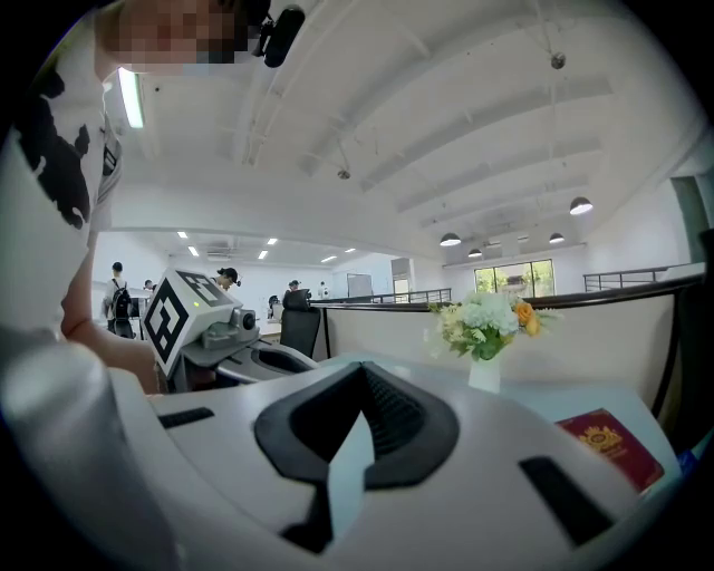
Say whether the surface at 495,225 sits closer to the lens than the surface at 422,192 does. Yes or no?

No.

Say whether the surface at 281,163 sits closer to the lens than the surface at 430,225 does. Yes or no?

Yes.

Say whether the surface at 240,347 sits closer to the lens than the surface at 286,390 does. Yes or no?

No.

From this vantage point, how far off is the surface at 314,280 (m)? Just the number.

5.4

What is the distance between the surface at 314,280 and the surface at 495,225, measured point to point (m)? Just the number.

6.5

